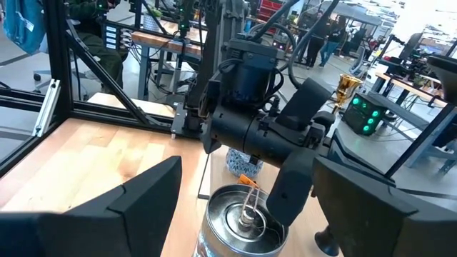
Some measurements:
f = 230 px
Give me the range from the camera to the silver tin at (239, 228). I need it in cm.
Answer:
18.8 centimetres
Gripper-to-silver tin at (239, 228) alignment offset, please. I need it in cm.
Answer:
left 0.1 centimetres, down 8.7 centimetres
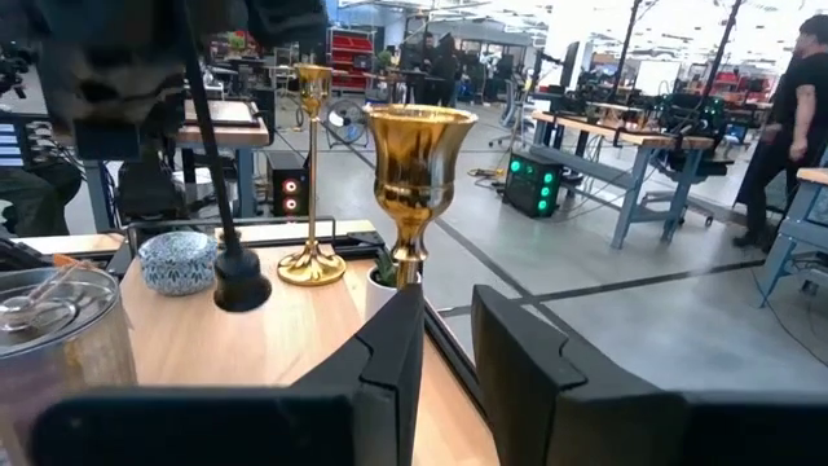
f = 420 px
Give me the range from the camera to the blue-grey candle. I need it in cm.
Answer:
34.5 centimetres
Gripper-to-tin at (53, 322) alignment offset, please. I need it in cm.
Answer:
left 16.5 centimetres, down 4.5 centimetres
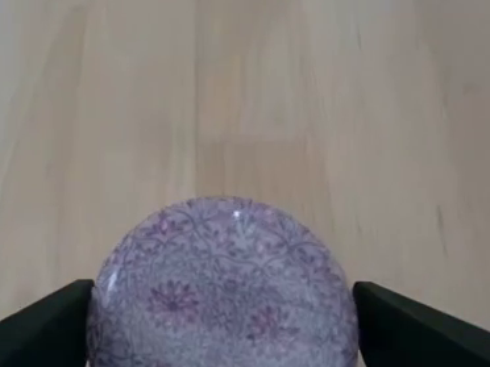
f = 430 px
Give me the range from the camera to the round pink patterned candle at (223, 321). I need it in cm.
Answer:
9.2 centimetres
